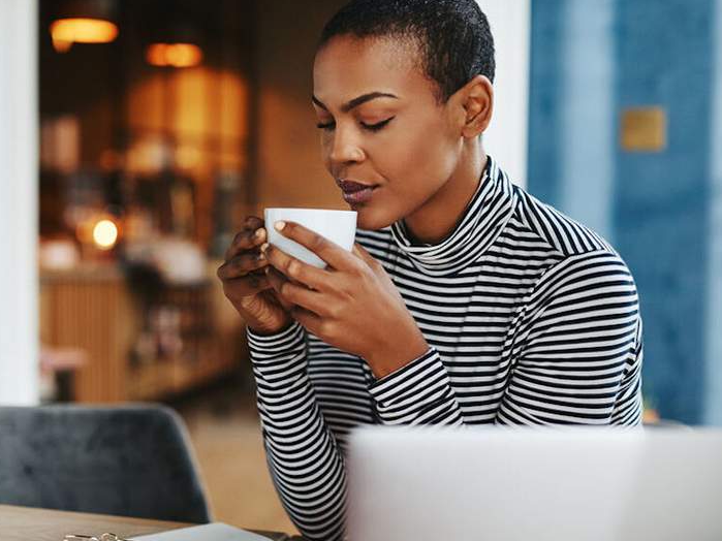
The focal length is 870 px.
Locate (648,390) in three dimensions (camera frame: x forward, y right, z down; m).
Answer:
(2.43, 0.80, 0.34)

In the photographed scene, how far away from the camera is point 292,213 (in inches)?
35.1

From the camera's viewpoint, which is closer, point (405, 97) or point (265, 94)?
point (405, 97)

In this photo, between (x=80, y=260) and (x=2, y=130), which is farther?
(x=80, y=260)

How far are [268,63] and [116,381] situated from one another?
145 inches

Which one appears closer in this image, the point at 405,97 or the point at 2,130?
the point at 405,97

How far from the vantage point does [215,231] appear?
7439 millimetres

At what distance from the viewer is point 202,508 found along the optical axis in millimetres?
1407

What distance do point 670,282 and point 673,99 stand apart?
0.51m

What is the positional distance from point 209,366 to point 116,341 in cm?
138

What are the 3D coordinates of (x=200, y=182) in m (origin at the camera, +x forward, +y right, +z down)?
(7.50, -1.39, -0.77)

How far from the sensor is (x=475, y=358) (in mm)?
1170

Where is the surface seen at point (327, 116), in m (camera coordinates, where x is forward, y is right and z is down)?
(1.07, -0.04, -0.19)

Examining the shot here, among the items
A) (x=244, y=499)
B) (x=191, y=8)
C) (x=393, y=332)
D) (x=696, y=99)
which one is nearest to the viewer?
(x=393, y=332)

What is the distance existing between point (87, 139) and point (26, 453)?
18.4ft

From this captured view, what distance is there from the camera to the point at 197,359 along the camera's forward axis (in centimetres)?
583

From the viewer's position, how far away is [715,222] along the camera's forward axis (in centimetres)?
240

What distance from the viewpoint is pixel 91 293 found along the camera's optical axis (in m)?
4.61

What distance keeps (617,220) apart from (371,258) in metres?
1.55

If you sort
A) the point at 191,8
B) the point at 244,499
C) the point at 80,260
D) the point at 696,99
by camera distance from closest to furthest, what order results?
the point at 696,99 → the point at 244,499 → the point at 80,260 → the point at 191,8

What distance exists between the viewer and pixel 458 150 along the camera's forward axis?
1.12 m

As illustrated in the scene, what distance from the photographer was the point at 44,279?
4324 millimetres

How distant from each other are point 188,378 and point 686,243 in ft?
13.0
